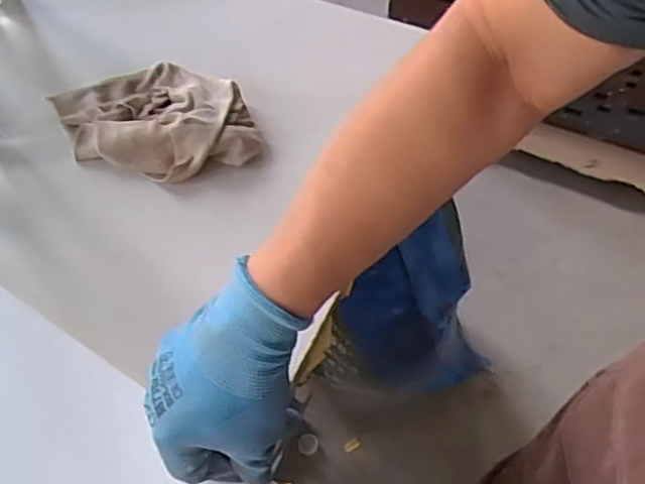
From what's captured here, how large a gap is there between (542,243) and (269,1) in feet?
3.49

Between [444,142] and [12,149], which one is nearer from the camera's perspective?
[444,142]

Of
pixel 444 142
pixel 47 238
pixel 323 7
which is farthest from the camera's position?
pixel 323 7

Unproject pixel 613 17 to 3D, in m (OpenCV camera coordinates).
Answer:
(0.119, -0.092, 0.266)

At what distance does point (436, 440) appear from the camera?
1.31 metres

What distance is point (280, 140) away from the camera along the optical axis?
2.129ft

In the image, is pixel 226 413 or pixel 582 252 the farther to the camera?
pixel 582 252

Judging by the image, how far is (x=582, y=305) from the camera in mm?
1505

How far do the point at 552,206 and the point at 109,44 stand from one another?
1305 millimetres

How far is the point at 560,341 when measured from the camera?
1.47 m

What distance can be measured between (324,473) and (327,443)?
0.06 m

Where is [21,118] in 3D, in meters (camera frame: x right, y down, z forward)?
(-0.309, -0.127, 0.664)

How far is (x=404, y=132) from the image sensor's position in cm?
34.5

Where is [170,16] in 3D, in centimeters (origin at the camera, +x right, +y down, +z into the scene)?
(-18.8, -27.9, 80.3)

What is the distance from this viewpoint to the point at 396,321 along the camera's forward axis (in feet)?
2.69

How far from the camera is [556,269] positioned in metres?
1.57

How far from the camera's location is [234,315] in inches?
13.99

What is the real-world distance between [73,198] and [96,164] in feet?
0.14

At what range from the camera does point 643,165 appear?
1752mm

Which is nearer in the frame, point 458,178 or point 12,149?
point 458,178

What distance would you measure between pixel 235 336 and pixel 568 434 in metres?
0.36

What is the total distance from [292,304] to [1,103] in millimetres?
484

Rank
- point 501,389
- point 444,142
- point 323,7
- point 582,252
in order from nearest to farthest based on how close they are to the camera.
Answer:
point 444,142 < point 323,7 < point 501,389 < point 582,252
